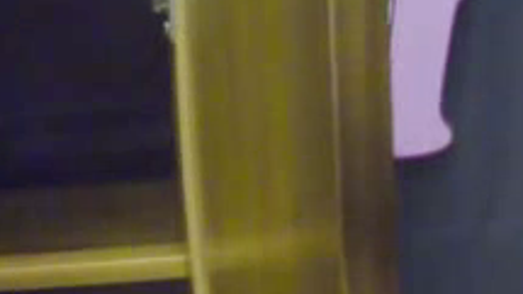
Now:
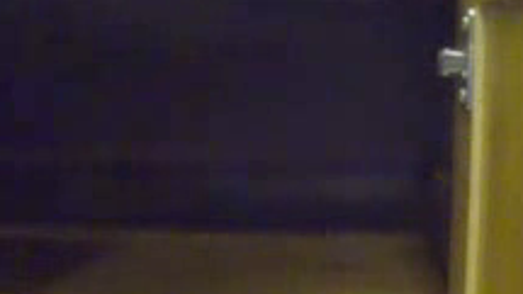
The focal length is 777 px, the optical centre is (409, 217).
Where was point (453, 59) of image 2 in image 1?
out of view
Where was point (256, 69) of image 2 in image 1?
[30, 30]
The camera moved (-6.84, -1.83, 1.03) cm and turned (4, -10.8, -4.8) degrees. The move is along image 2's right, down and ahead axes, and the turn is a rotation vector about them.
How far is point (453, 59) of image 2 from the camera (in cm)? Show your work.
In image 1: out of view, so can't triangulate
Estimated depth ≈ 39.1 cm
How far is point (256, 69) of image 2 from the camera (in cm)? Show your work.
In image 1: (30, 30)
Lens distortion: too large to triangulate
Estimated depth ≈ 72.5 cm
